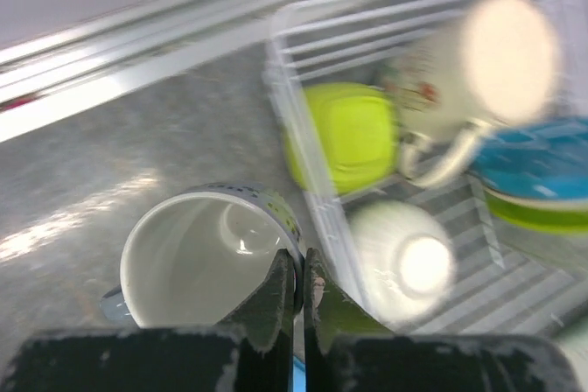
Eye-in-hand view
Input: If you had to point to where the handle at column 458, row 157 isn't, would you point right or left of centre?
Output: left
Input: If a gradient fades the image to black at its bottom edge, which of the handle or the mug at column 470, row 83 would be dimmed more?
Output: the handle
